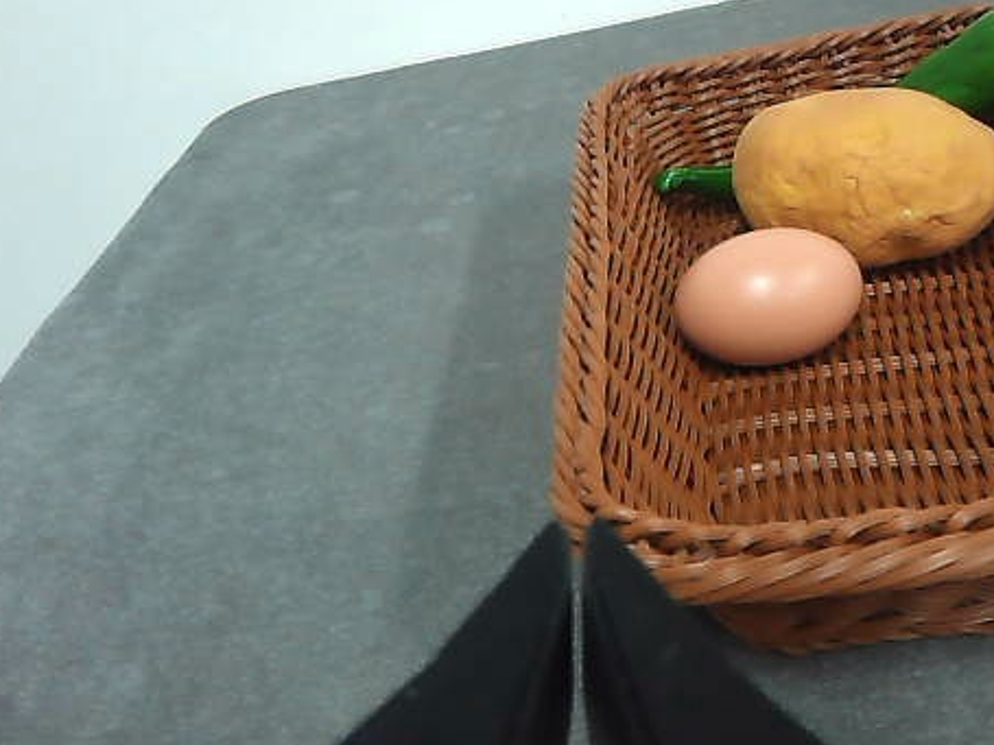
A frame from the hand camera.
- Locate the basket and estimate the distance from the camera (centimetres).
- (888, 551), 18.9 cm
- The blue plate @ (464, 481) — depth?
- I'd need a view that shows the blue plate, and this one doesn't.
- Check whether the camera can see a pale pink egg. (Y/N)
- Y.
